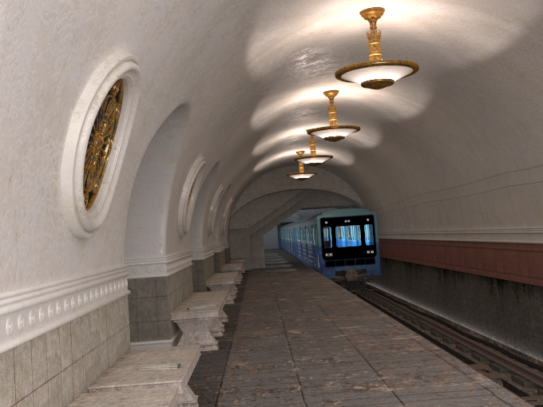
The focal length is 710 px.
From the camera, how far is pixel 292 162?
86.3ft

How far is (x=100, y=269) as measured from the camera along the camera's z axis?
5.26 meters

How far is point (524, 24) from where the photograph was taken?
25.6ft

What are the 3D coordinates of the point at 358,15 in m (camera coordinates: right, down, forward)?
(1.06, -2.30, 8.57)

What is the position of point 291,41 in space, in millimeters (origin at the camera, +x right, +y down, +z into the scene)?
(246, -2039, 8826)

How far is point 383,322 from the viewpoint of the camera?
10.5 m

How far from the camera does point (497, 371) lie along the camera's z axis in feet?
36.9

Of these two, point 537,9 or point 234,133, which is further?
point 234,133

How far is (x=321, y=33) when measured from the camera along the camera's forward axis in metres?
9.07

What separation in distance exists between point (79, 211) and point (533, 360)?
968cm

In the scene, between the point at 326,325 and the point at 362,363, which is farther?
the point at 326,325

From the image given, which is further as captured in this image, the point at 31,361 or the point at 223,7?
the point at 223,7

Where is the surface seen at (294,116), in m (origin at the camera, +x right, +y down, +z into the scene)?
(0.50, -1.90, 15.48)

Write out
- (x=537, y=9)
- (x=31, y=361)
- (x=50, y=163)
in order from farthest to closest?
(x=537, y=9), (x=50, y=163), (x=31, y=361)

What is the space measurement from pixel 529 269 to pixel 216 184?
675 centimetres

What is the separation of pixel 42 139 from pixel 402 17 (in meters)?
6.15

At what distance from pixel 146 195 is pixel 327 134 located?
16.5 ft

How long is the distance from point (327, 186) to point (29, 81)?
24.6 m

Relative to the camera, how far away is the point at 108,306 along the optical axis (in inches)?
214

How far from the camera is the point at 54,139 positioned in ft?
12.5

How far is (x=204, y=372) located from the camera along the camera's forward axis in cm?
758

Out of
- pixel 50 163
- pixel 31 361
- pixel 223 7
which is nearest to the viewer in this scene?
pixel 31 361

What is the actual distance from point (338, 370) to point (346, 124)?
10565 millimetres
